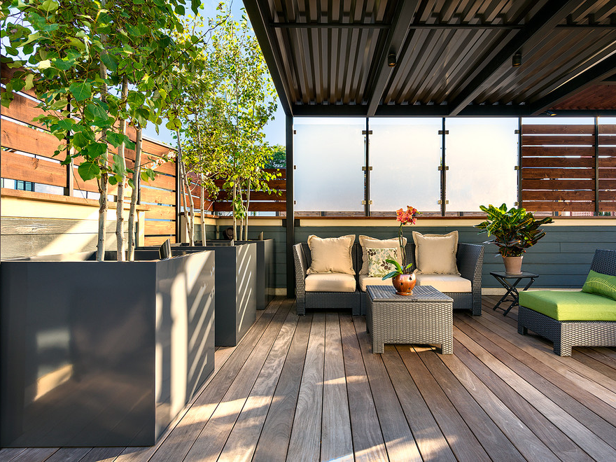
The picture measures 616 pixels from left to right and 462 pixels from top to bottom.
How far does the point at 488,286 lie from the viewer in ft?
17.7

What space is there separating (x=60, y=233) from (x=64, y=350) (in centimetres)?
109

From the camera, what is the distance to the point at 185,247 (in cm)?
311

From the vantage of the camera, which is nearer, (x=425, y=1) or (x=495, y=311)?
(x=425, y=1)

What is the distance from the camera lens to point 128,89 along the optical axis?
1.97m

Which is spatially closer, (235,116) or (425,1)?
(425,1)

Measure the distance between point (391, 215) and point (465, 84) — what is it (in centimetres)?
199

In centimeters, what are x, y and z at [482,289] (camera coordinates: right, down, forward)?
(259, 86, 539)

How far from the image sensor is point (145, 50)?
163cm

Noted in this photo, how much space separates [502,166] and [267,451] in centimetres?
530

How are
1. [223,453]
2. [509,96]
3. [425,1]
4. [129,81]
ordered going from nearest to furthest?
[223,453], [129,81], [425,1], [509,96]

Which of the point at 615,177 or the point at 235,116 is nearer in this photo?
the point at 235,116

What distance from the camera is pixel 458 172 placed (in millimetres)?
5468

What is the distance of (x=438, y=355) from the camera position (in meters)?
2.93

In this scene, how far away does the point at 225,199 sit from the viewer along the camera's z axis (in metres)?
5.65

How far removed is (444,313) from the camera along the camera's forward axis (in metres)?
2.94

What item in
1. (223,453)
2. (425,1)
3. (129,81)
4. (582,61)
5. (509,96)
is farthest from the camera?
(509,96)

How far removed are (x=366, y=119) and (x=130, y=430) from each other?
4876 millimetres

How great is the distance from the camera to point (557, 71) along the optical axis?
4.05 meters

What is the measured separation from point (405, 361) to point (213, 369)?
142 centimetres

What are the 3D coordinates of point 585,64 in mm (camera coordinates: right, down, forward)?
(2922, -1749, 3809)

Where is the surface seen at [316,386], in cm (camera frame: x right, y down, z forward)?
(6, 99, 233)

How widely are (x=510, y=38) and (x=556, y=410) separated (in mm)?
3102
